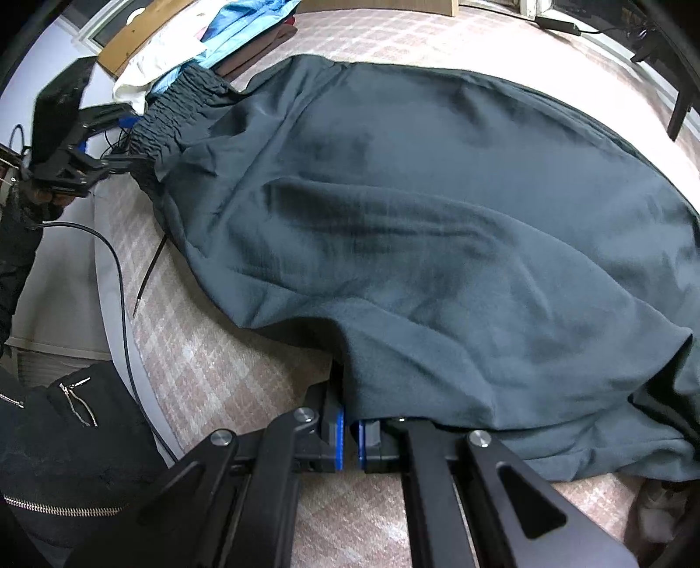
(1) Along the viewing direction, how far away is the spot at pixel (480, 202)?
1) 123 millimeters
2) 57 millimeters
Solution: 1
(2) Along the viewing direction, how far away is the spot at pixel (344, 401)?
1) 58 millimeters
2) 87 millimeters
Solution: 2
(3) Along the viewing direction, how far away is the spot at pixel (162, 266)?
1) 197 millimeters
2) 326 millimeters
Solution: 1
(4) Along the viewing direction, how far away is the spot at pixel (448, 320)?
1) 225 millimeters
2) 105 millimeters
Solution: 2
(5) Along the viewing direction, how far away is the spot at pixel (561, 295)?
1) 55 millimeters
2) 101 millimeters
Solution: 2
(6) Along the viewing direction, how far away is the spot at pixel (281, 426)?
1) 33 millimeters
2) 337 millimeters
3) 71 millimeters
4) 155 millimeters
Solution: 3
